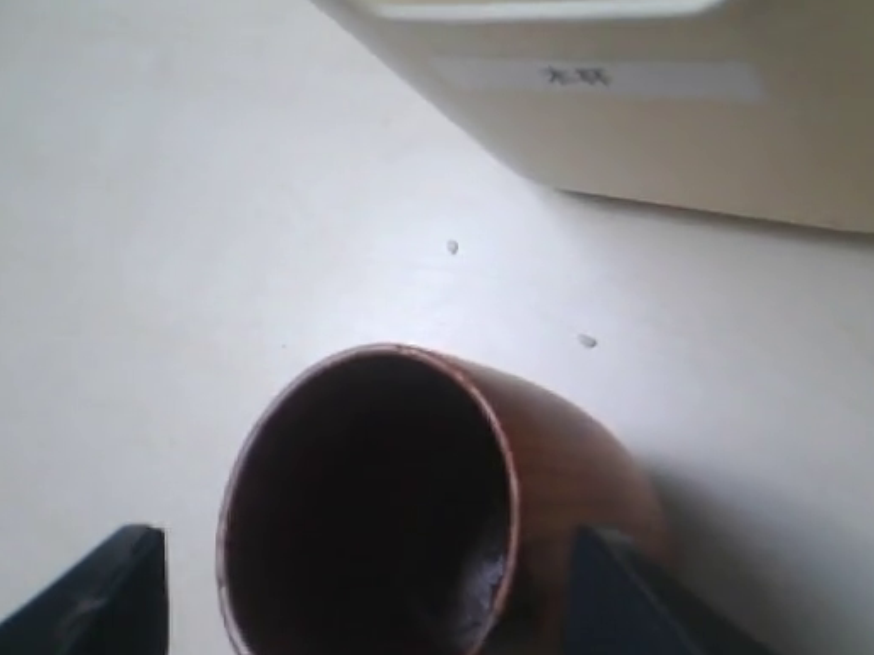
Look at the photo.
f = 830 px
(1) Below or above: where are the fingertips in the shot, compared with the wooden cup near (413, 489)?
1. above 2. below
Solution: 2
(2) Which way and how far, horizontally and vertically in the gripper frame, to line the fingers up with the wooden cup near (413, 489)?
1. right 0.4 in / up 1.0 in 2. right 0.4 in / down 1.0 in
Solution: 2
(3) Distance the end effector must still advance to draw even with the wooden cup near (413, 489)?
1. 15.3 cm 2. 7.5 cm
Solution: 2
